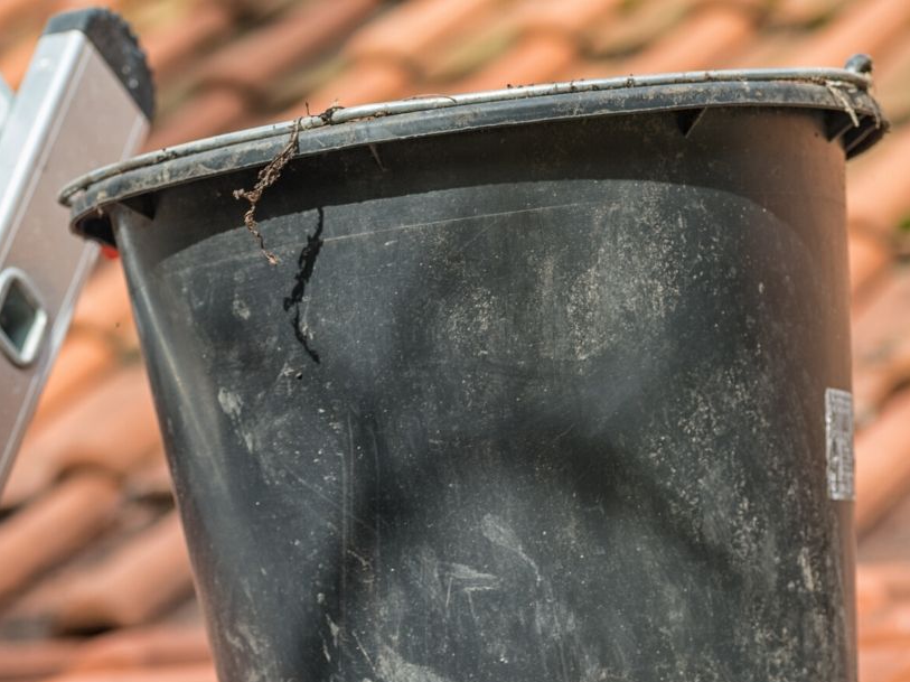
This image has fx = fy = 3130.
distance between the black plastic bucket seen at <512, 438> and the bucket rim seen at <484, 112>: 4.6 in.
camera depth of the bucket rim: 43.6 in.
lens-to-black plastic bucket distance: 44.8 in.
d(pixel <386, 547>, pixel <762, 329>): 6.4 in.
